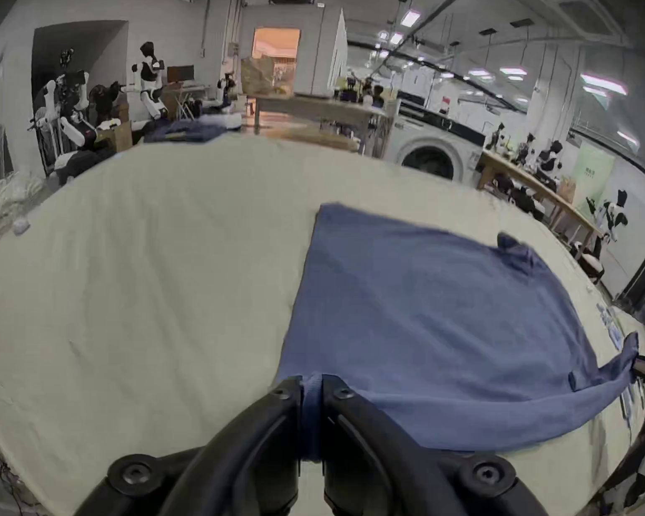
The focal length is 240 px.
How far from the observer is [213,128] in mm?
792

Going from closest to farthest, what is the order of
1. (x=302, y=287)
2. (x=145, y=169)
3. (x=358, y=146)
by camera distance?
1. (x=302, y=287)
2. (x=145, y=169)
3. (x=358, y=146)

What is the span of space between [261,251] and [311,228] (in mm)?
104

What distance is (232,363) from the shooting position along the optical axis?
0.632 ft

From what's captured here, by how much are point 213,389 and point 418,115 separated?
145.8cm

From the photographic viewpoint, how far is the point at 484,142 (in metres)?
1.132

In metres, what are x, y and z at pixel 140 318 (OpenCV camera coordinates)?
(-0.194, 0.063, 0.199)

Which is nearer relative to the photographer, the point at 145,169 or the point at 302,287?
the point at 302,287

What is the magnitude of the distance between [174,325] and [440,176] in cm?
156.6

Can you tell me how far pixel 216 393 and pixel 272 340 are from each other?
7.6 centimetres

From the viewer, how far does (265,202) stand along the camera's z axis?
0.428 metres

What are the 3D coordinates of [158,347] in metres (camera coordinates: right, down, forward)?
(-0.159, 0.086, 0.183)

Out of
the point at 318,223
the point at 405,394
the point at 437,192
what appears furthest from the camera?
the point at 437,192

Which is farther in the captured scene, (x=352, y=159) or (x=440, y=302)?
(x=352, y=159)

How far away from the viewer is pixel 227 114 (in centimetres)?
306.0

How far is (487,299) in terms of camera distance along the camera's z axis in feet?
1.093

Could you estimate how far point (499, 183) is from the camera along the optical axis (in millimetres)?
4097

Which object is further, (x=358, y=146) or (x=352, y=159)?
(x=358, y=146)

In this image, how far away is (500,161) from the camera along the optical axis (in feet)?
3.773

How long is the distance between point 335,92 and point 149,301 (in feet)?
9.119

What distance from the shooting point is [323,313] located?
0.848 ft

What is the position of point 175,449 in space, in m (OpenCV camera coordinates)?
(-0.115, 0.150, 0.121)

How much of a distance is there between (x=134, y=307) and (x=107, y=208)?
0.290 metres
